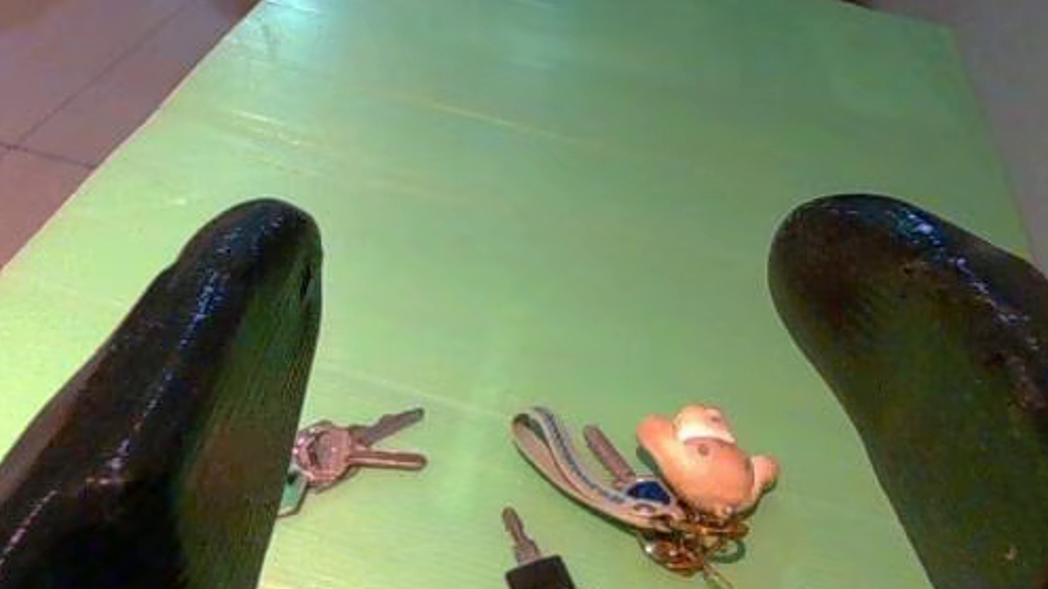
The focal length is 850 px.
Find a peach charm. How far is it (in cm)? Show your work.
Location: (702, 463)
Edges: (673, 491), (730, 428)
Size in pixels = sqrt((730 - 673)^2 + (491 - 428)^2) = 85 px
True size ≈ 3.0 cm
Depth = focal length * true size / size in pixels = 850 * 3.0 / 85 = 30.0 cm
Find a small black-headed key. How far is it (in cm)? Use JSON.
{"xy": [546, 583], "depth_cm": 26.2}
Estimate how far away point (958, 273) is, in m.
0.075
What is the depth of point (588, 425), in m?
0.311
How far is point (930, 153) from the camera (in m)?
0.479
